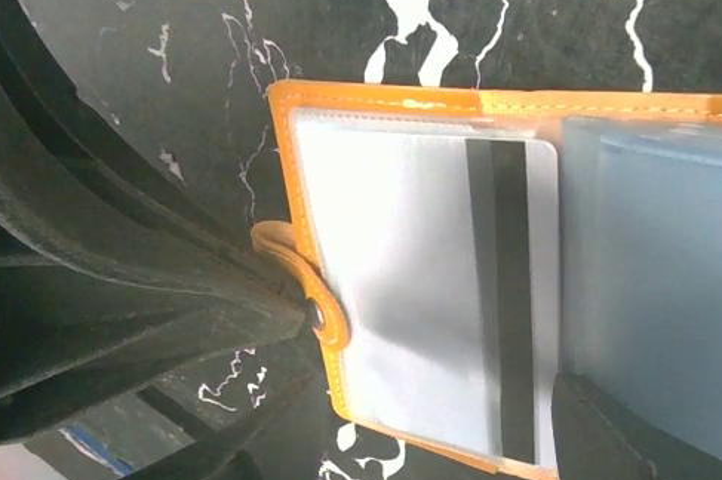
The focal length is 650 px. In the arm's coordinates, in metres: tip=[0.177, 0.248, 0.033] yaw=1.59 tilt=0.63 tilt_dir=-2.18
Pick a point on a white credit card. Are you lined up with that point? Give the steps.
White credit card: at (411, 277)
Spot straight below the gripper: (469, 356)
Gap right in the picture ≈ -0.017 m
Gap up in the picture ≈ 0.018 m
Picture right, in the arm's axes = (cos(yaw), sin(yaw)) = (cos(1.59), sin(1.59)) = (-0.019, 1.000)
Picture up, in the arm's axes = (-sin(yaw), cos(yaw)) = (-1.000, -0.019)
Move = gap right × picture right + gap up × picture up = -0.017 × (-0.019, 1.000) + 0.018 × (-1.000, -0.019) = (-0.018, -0.017) m
New position = tip + move = (0.177, 0.248) + (-0.018, -0.017) = (0.159, 0.231) m
Length of the move = √((-0.018)² + (-0.017)²) = 0.025 m
Lined up (within 0.02 m)? 0.025 ≥ 0.02, so no
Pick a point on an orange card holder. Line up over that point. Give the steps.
Orange card holder: at (648, 104)
Spot straight below the gripper: (469, 356)
Gap right in the picture ≈ 0.033 m
Gap up in the picture ≈ 0.064 m
Picture right, in the arm's axes = (cos(yaw), sin(yaw)) = (cos(1.59), sin(1.59)) = (-0.019, 1.000)
Picture up, in the arm's axes = (-sin(yaw), cos(yaw)) = (-1.000, -0.019)
Move = gap right × picture right + gap up × picture up = 0.033 × (-0.019, 1.000) + 0.064 × (-1.000, -0.019) = (-0.065, 0.032) m
New position = tip + move = (0.177, 0.248) + (-0.065, 0.032) = (0.112, 0.280) m
Length of the move = √((-0.065)² + 0.032²) = 0.072 m
Lined up before the move (within 0.02 m)? 0.072 ≥ 0.02, so no
